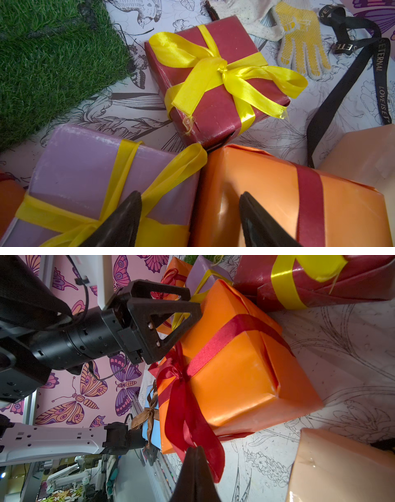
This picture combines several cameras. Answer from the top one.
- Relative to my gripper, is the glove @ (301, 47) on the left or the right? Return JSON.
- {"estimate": "right"}
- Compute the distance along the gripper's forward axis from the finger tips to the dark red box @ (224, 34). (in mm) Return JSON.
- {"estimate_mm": 141}
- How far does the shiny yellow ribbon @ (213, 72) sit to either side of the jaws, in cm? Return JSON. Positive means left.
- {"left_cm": -2.2}
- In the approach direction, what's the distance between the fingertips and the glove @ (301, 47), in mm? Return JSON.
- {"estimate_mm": 272}
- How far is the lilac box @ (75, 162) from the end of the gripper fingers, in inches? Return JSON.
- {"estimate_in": 3.8}
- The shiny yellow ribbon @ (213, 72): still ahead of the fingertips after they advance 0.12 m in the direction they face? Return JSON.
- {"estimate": false}
